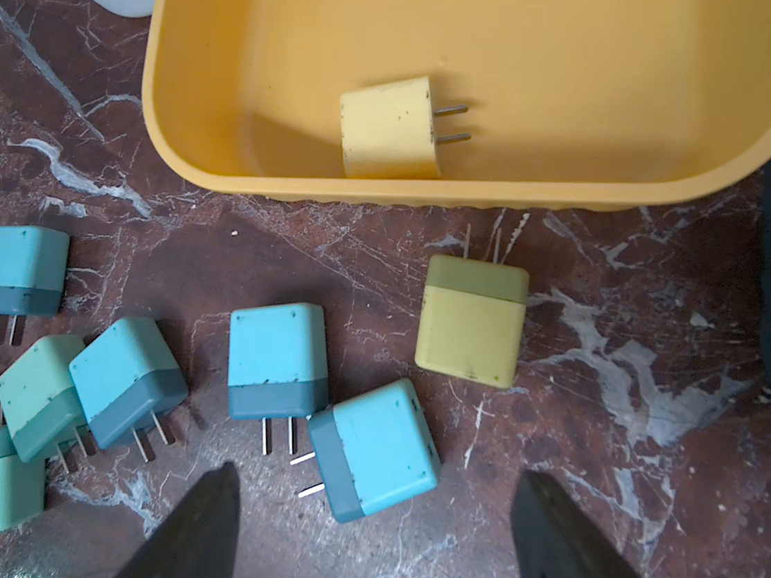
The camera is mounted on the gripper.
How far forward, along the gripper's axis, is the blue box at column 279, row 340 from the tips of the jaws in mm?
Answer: 102
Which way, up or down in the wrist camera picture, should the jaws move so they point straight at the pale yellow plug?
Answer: up
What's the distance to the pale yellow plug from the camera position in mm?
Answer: 208
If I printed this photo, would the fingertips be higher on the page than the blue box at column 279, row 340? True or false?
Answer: false
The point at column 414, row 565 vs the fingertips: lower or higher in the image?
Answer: lower
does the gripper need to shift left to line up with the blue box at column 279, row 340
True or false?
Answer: true
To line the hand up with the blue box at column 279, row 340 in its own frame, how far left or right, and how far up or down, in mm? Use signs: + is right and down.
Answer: -43, 49
